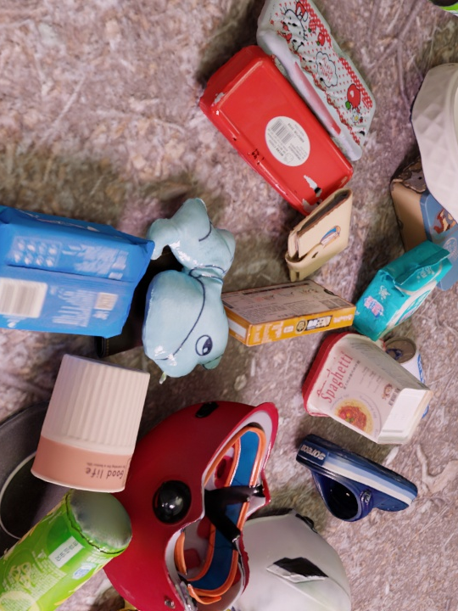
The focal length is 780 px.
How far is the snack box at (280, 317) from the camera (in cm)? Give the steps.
Edges: (228, 327), (353, 304)
Actual span ≈ 13.4 cm
Span in pixels = √((353 − 228)² + (327 − 304)²) = 127 px
Depth = focal length × actual span / span in pixels = 780 × 13.4 / 127 = 82.3 cm
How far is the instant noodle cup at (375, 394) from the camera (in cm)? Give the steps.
Edges: (310, 365), (424, 414)
Actual span ≈ 15.2 cm
Span in pixels = √((424 − 310)² + (414 − 365)²) = 124 px
Depth = focal length × actual span / span in pixels = 780 × 15.2 / 124 = 95.6 cm
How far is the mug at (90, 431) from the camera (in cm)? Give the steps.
Edges: (105, 362), (73, 489)
Actual span ≈ 11.8 cm
Span in pixels = √((105 − 73)² + (489 − 362)²) = 131 px
Depth = focal length × actual span / span in pixels = 780 × 11.8 / 131 = 70.3 cm
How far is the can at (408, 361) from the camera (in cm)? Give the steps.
Edges: (384, 344), (425, 379)
Actual span ≈ 7.5 cm
Span in pixels = √((425 − 384)² + (379 − 344)²) = 54 px
Depth = focal length × actual span / span in pixels = 780 × 7.5 / 54 = 108.3 cm
